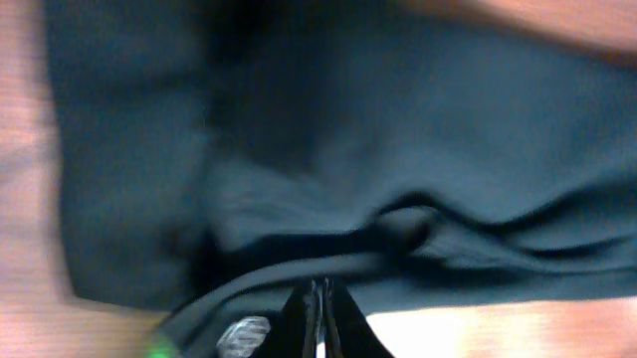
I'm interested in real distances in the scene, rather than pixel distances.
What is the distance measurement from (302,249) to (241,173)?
54mm

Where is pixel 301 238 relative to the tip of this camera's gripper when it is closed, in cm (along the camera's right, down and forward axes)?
(-1.0, -0.2, 7.9)

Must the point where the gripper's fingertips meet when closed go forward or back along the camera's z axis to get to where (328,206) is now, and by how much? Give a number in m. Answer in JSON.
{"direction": "forward", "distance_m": 0.074}

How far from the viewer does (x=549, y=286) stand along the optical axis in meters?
0.22

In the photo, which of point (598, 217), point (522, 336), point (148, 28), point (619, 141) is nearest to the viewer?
point (148, 28)

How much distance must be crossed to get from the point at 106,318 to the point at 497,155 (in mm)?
234

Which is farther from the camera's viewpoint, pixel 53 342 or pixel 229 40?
pixel 53 342

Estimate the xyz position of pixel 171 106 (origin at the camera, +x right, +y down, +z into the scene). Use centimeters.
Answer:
(-6.3, -3.1, 13.6)

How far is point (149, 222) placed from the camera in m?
0.15

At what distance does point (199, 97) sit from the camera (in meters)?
0.14

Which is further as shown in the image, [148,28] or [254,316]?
[254,316]

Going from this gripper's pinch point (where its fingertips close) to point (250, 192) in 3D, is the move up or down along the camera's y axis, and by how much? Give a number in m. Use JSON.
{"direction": "up", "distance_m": 0.028}

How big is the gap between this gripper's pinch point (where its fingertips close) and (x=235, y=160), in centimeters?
7.9

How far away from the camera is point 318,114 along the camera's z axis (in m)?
0.15

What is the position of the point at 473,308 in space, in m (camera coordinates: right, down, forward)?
(0.106, 0.090, 0.223)

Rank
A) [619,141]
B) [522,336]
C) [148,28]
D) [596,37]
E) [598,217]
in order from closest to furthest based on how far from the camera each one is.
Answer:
1. [148,28]
2. [596,37]
3. [619,141]
4. [598,217]
5. [522,336]

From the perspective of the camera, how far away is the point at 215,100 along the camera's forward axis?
5.44 inches

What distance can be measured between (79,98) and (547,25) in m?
0.20

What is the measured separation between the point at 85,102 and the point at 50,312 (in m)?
0.12

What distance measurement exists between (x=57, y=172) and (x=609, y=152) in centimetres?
28.0

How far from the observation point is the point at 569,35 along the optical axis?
147mm

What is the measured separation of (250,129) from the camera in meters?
0.14

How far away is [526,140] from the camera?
0.17 m

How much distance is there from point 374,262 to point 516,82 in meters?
0.12

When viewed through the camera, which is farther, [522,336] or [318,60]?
[522,336]

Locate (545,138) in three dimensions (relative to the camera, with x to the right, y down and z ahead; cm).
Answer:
(12.1, -2.2, 17.2)

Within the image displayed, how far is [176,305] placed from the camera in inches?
6.96
